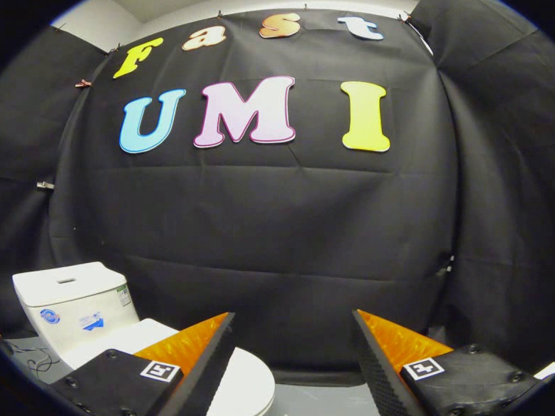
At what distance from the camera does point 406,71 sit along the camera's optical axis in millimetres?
682

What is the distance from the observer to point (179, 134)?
0.812m

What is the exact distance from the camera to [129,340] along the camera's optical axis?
0.414 metres

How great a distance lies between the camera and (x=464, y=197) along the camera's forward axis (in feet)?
1.905

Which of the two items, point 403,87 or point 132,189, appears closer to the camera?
point 403,87

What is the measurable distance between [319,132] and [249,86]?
1.196ft

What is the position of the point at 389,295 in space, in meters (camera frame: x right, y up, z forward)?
(0.353, -0.318, 0.634)

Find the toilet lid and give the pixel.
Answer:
(244, 390)

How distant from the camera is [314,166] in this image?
0.716 m

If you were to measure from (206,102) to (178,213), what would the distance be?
49.9 cm

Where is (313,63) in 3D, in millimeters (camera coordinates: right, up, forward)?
(129, 669, 755)

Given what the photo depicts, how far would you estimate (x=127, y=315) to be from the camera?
1.727 ft

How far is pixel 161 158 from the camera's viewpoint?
81.4cm

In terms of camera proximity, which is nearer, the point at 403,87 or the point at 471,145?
the point at 471,145

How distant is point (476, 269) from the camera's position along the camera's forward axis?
18.92 inches

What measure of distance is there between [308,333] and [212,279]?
15.28 inches

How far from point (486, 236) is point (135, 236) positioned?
1216 mm

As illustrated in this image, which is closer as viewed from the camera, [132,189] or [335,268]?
[335,268]

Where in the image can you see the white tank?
(73, 300)
